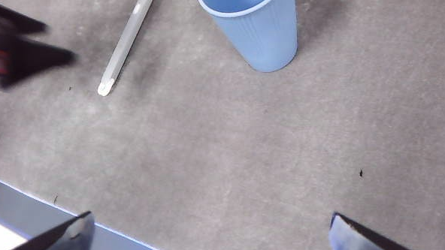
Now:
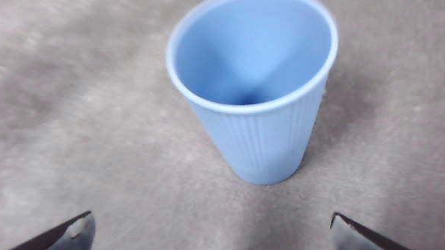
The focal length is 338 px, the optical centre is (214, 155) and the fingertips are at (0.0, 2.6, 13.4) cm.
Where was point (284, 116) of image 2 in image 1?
[268, 14]
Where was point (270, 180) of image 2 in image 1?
[275, 67]
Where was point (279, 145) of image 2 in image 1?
[271, 35]
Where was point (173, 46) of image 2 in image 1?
out of view
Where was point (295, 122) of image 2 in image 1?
[277, 18]
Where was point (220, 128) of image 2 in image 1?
[232, 30]
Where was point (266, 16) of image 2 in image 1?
out of view
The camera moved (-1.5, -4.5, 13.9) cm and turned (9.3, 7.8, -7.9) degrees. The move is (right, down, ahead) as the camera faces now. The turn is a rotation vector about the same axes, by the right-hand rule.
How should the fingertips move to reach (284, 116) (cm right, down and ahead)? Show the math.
In image 1: (268, 14)
Lens distortion: small
Corrected for the turn = (268, 14) rotated by (-9.3, -7.8, 7.9) degrees = (234, 81)
Disparity in x = 234 - 284 = -50 px
Pixels from centre = 234 - 214 = 20 px
Depth = (focal length × move right - pixels from centre × move ahead) / disparity = (338 × (-1.5) - 20 × 13.9) / (-50) = (-507 - 278) / (-50) = -785 / (-50) = 15.7 cm
Right of the camera = (x - centre x) × depth / focal length = (284 - 214) × 15.7 / 338 = 3.3 cm
Down from the camera = (y - centre y) × depth / focal length = (116 - 155) × 15.7 / 338 = -1.8 cm
Offset = (right, down, depth) - fingertips = (3.3, -1.8, 15.7) - (0.0, 2.6, 13.4) = (3.3, -4.4, 2.3) cm
Between the fingers? no
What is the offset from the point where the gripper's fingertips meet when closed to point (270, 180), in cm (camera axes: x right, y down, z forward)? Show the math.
In image 1: (275, 67)
Lens distortion: small
Corrected for the turn = (275, 67) rotated by (-9.3, -7.8, 7.9) degrees = (235, 130)
Disparity in y = 130 - 180 = -50 px
Pixels from centre = 130 - 155 = -25 px
Depth = (focal length × move down - pixels from centre × move ahead) / disparity = (338 × (-4.5) - (-25) × 13.9) / (-50) = (-1521 - (-347.5)) / (-50) = -1173.5 / (-50) = 23.5 cm
Right of the camera = (x - centre x) × depth / focal length = (270 - 214) × 23.5 / 338 = 3.9 cm
Down from the camera = (y - centre y) × depth / focal length = (180 - 155) × 23.5 / 338 = 1.7 cm
Offset = (right, down, depth) - fingertips = (3.9, 1.7, 23.5) - (0.0, 2.6, 13.4) = (3.9, -0.9, 10.1) cm
Between the fingers? no
